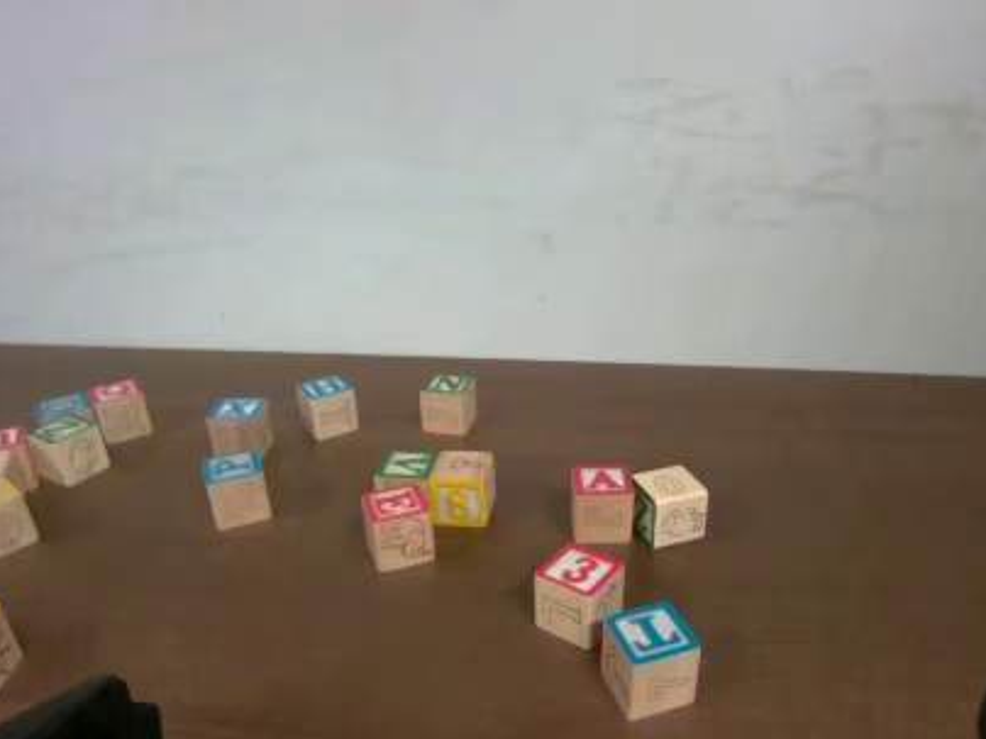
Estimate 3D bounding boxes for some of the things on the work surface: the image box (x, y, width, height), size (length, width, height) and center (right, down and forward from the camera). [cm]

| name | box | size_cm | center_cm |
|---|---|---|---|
| wooden alphabet block | [600, 602, 100, 117] | [3.2, 2.8, 3.2] | [6.2, 12.0, 31.1] |

